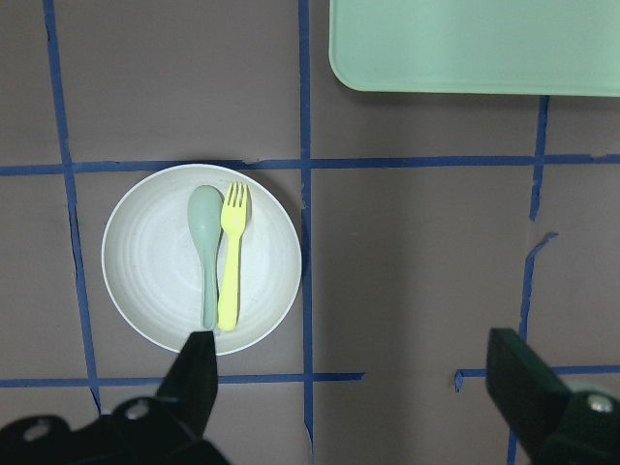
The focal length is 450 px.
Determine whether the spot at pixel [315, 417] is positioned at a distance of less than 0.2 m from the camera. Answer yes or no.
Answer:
No
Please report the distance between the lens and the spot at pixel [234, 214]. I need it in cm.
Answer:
44.9
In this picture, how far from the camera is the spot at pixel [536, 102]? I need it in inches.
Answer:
17.6
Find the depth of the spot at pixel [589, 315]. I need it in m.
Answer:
0.501
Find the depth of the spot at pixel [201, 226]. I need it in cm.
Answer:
45.3
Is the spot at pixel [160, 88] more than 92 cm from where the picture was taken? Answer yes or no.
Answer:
No
